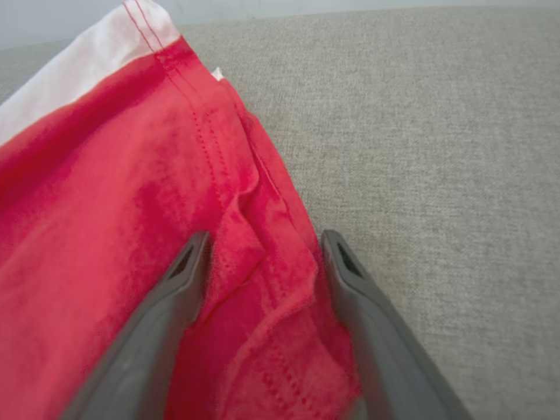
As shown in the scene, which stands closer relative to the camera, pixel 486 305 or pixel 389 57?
pixel 486 305

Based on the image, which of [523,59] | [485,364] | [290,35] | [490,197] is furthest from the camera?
[290,35]

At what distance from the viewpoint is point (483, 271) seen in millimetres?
82

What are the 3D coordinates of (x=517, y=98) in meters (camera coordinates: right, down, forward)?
(0.092, -0.044, 0.113)

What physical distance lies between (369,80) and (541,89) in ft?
0.220

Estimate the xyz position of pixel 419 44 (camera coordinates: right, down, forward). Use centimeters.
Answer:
(6.2, -7.3, 13.1)

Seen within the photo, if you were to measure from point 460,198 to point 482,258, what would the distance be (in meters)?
0.021

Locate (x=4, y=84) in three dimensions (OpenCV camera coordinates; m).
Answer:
(-0.187, -0.086, 0.189)

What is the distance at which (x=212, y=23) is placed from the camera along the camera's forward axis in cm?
17.6

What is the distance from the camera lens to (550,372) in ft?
0.218

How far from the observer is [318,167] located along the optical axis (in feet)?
0.362

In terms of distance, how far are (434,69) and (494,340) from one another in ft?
0.349

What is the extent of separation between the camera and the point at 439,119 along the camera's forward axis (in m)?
0.111

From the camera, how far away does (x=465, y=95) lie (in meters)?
0.115

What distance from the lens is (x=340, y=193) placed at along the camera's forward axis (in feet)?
0.337

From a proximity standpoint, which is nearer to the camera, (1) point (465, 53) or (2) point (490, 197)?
(2) point (490, 197)

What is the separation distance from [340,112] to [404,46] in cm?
4.6

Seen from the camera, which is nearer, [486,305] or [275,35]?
[486,305]

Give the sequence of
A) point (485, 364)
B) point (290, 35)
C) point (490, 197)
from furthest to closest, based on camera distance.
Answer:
point (290, 35) > point (490, 197) > point (485, 364)

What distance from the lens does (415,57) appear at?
0.419ft

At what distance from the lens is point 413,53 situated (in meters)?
0.129

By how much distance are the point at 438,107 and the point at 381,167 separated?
0.117 ft
